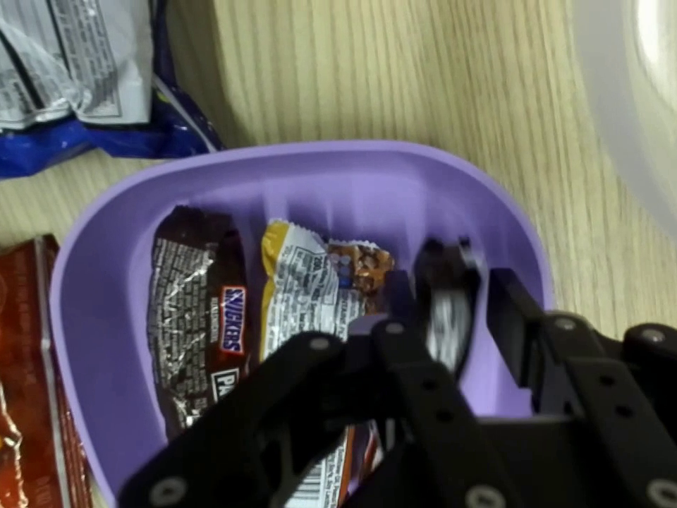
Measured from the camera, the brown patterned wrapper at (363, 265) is 19.3 centimeters away.
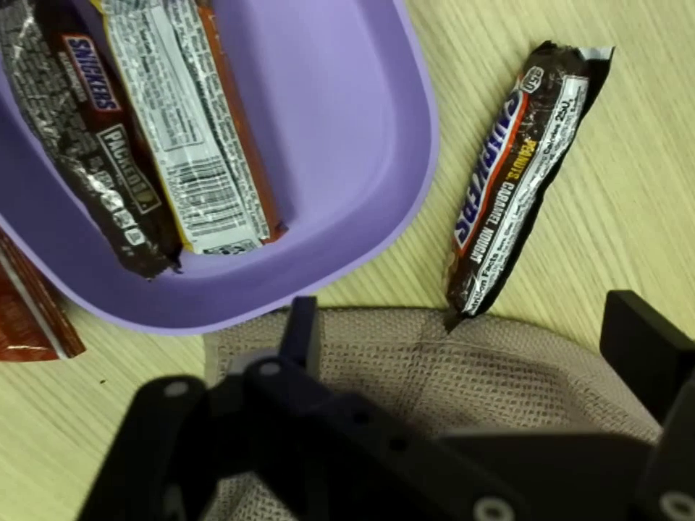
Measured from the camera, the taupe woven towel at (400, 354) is 28.6 centimeters away.
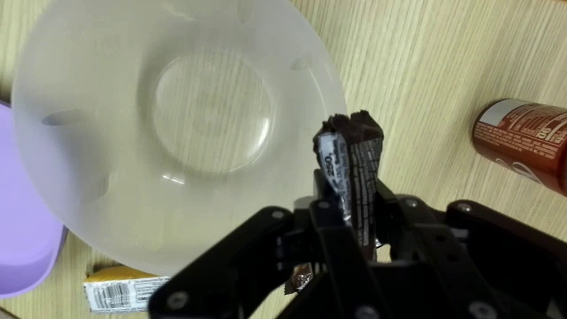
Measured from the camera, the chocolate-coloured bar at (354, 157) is 14.0 centimeters away.
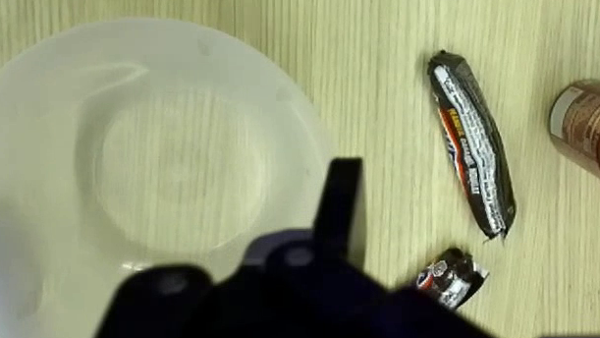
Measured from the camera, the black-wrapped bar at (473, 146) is 43.6 centimeters away.
